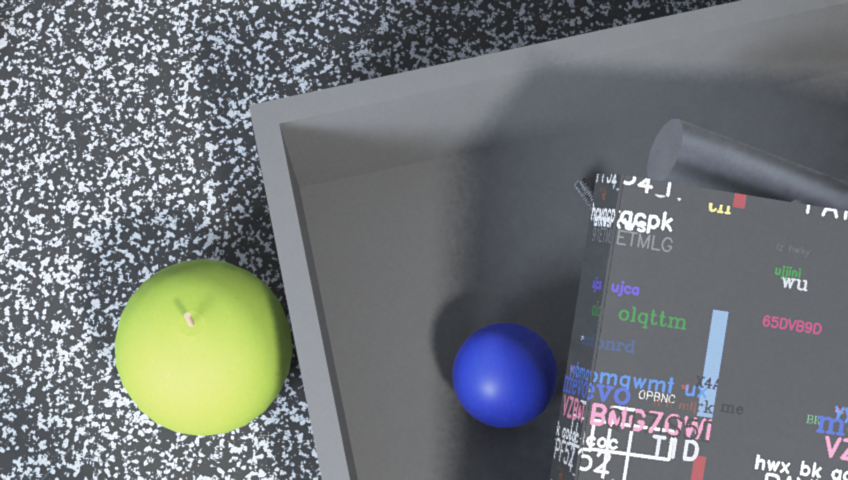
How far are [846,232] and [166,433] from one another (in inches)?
11.59

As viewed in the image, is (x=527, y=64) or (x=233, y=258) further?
(x=233, y=258)

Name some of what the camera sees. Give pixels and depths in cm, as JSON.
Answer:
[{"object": "ball", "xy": [505, 375], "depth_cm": 93.0}]

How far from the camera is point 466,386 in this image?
0.94 m

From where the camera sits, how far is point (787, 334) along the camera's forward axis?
2.766 ft

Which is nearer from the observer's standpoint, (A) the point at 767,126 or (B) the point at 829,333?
(B) the point at 829,333

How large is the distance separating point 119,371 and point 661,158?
0.23 m

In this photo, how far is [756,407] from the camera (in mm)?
841

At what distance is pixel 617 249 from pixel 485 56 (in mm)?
140

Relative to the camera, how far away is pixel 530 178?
1.00 m

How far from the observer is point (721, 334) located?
838mm

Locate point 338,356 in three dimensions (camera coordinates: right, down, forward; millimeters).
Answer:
(-35, 47, 978)

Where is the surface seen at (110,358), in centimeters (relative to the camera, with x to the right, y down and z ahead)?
(-12.8, 4.8, 98.7)

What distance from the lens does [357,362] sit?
38.47 inches

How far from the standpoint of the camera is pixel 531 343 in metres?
0.94

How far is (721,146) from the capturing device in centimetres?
91.7

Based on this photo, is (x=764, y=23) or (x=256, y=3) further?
(x=256, y=3)

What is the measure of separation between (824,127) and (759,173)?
8.9 centimetres
